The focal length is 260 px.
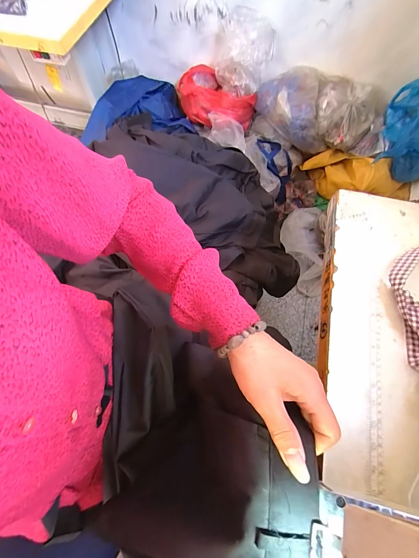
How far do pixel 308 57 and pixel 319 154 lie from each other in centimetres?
39.9

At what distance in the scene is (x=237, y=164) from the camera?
0.865m

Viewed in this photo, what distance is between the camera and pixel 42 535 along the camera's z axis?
0.369 m

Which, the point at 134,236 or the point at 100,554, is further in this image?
the point at 100,554

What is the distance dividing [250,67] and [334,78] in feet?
1.192

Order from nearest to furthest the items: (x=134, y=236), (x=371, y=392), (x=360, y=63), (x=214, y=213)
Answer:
(x=134, y=236) → (x=371, y=392) → (x=214, y=213) → (x=360, y=63)

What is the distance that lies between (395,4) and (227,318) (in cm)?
134.7

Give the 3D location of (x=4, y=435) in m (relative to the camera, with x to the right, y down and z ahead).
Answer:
(-0.145, 0.111, 0.187)

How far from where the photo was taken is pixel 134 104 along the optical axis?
128.4 cm

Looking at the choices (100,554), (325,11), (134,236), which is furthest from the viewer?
(325,11)

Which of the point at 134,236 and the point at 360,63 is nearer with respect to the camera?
the point at 134,236

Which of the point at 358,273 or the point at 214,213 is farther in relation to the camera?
the point at 214,213

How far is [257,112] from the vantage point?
1.201 meters

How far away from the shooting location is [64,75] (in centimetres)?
118.9

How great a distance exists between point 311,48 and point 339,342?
1.297 meters

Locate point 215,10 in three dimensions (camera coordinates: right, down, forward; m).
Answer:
(0.022, -1.056, 1.039)

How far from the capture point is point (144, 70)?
4.224 ft

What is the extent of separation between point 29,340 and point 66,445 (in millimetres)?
153

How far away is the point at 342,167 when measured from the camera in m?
1.244

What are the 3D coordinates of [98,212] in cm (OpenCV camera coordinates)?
(-10.5, -6.3, 25.0)

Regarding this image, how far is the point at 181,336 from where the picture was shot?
0.487 metres

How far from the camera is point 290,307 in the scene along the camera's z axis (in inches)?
47.31

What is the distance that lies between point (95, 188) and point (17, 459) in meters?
0.226
